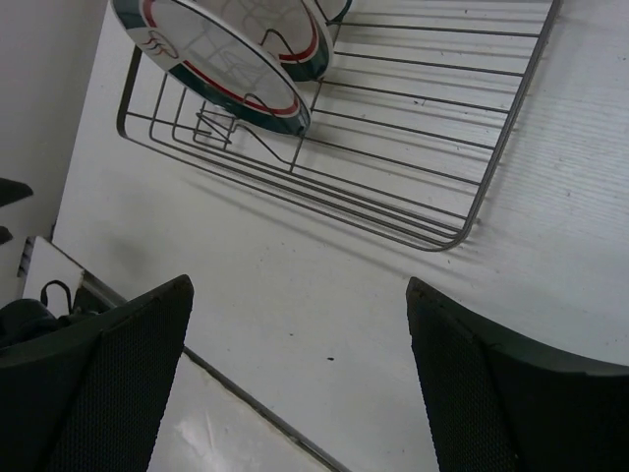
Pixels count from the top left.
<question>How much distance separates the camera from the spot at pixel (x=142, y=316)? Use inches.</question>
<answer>Somewhere near 4.2 in.</answer>
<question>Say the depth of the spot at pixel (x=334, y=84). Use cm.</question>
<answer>41.4 cm, roughly.</answer>
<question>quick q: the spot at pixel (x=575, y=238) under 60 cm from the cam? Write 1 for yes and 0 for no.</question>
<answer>1</answer>
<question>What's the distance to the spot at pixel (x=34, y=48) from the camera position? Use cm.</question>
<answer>It's roughly 68.2 cm from the lens.</answer>
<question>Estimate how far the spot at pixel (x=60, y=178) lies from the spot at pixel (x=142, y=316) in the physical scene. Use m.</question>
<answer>They're about 0.850 m apart.</answer>
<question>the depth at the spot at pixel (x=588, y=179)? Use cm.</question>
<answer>Depth: 29.2 cm.</answer>
